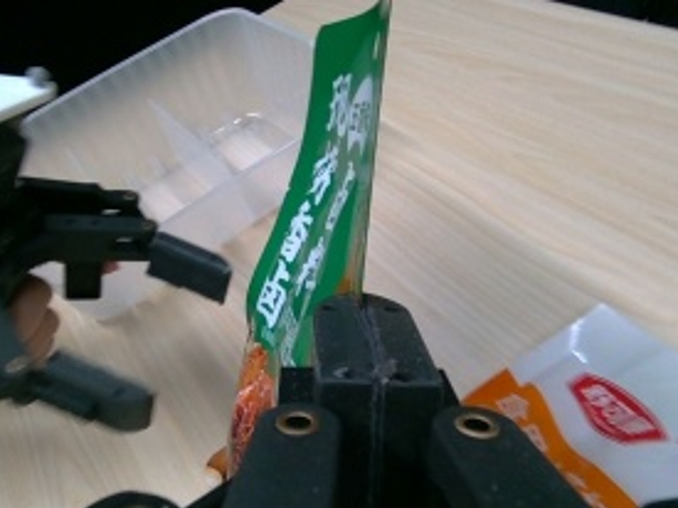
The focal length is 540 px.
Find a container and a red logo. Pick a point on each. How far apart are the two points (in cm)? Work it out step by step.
Container: at (178, 129), depth ≈ 39.9 cm
Red logo: at (617, 413), depth ≈ 22.6 cm
Gap in the image plane ≈ 28.5 cm
Depth gap = 39.9 - 22.6 = 17.3 cm
Total distance = sqrt(gap in the image plane^2 + depth gap^2) = sqrt(28.5^2 + 17.3^2) = 33.3 cm
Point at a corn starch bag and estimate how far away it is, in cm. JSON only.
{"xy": [649, 432], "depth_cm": 20.9}
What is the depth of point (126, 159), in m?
0.44
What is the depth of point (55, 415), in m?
0.33
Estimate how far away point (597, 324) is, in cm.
25.5
